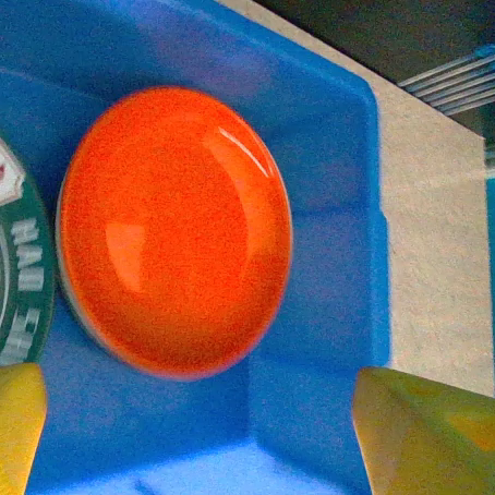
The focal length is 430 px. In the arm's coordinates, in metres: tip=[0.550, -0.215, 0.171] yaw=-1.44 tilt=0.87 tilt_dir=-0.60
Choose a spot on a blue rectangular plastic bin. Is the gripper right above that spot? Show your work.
Blue rectangular plastic bin: at (43, 48)
Spot straight below the gripper: (30, 337)
Offset right in the image ≈ -0.005 m, ignoring height (the point only appears right of the landing spot because of the viewpoint)
Offset up in the image ≈ 0.133 m
Image right, in the arm's axes = (cos(yaw), sin(yaw)) = (cos(-1.44), sin(-1.44)) = (0.130, -0.991)
Image up, in the arm's axes = (-sin(yaw), cos(yaw)) = (0.991, 0.130)
Move = offset right × image right + offset up × image up = -0.005 × (0.130, -0.991) + 0.133 × (0.991, 0.130) = (0.131, 0.022) m
Target = tip + move = (0.550, -0.215) + (0.131, 0.022) = (0.681, -0.193) m
Length of the move = √(0.131² + 0.022²) = 0.133 m
Lined up (within 0.02 m)? 0.133 ≥ 0.02, so no
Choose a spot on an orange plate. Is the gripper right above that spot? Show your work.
Orange plate: at (173, 221)
Spot straight below the gripper: (30, 337)
Offset right in the image ≈ 0.071 m
Offset up in the image ≈ 0.059 m
Image right, in the arm's axes = (cos(yaw), sin(yaw)) = (cos(-1.44), sin(-1.44)) = (0.130, -0.991)
Image up, in the arm's axes = (-sin(yaw), cos(yaw)) = (0.991, 0.130)
Move = offset right × image right + offset up × image up = 0.071 × (0.130, -0.991) + 0.059 × (0.991, 0.130) = (0.068, -0.063) m
Target = tip + move = (0.550, -0.215) + (0.068, -0.063) = (0.618, -0.278) m
Length of the move = √(0.068² + (-0.063)²) = 0.093 m
Lined up (within 0.02 m)? 0.093 ≥ 0.02, so no
